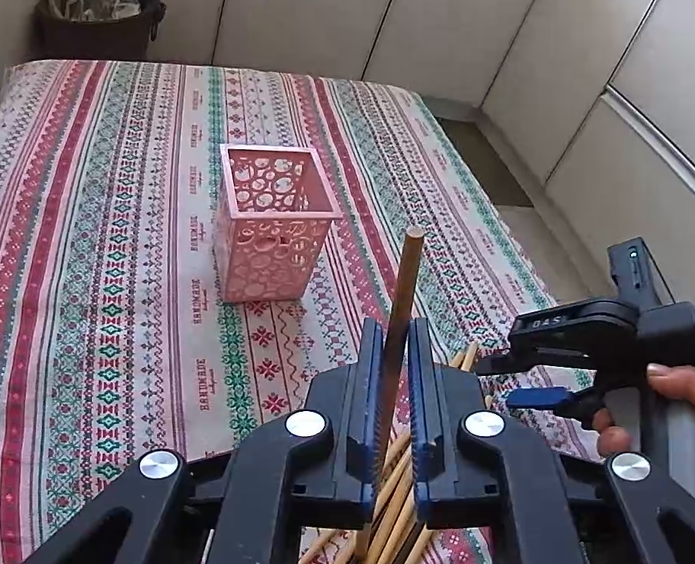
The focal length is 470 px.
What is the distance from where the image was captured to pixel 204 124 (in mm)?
503

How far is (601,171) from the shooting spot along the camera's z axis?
0.938m

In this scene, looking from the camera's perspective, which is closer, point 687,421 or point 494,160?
point 687,421

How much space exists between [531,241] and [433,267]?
732 millimetres

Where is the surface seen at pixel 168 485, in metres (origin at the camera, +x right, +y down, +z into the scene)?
(-0.027, 0.031, 0.062)

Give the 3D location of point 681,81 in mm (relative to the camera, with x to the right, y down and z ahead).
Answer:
(663, -383, 699)

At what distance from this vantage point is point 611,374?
255 mm

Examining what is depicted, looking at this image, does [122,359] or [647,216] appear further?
[647,216]

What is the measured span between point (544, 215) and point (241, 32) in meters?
0.905

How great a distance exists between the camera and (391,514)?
11.33 inches

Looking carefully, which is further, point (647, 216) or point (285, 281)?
point (647, 216)

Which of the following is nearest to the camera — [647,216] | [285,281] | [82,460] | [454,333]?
[82,460]

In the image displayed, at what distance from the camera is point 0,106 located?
0.410 metres

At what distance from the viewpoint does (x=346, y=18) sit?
1034 mm

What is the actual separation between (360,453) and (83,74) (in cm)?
60.9

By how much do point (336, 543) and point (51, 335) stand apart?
24.5 cm

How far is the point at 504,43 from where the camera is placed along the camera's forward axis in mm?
1171

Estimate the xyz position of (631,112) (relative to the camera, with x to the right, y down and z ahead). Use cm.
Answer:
(61.3, -35.6, 83.6)

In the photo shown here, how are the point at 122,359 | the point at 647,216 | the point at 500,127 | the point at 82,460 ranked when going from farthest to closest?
1. the point at 500,127
2. the point at 647,216
3. the point at 122,359
4. the point at 82,460

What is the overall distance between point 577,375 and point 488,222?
8.64 inches

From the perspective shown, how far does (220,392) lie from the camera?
32.1 cm

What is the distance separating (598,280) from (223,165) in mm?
942

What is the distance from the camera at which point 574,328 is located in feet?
0.867
